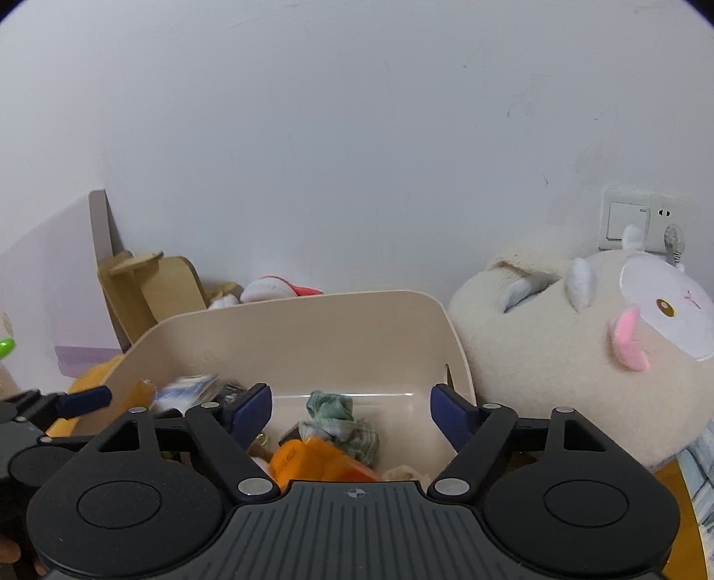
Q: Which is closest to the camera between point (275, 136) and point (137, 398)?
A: point (137, 398)
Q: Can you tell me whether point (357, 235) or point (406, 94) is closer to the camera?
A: point (406, 94)
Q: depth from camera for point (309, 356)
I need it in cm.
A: 32.7
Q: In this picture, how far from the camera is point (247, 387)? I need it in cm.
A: 35.4
